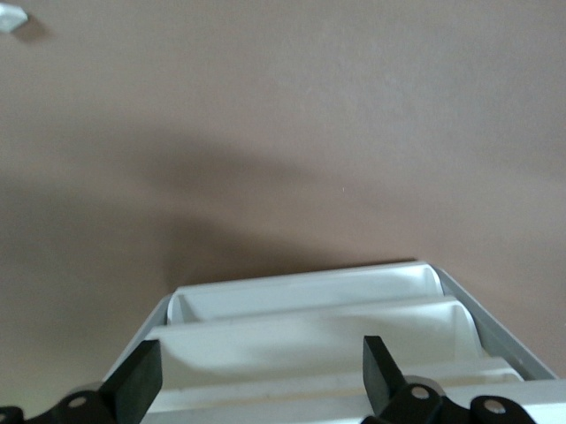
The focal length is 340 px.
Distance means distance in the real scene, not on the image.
the spot at pixel [164, 63] distance from the spot at pixel [491, 82] - 28.3cm
the spot at pixel [192, 231] camera depth - 33.3cm
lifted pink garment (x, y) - not visible
range to the drawer at [291, 407] - 18.6cm
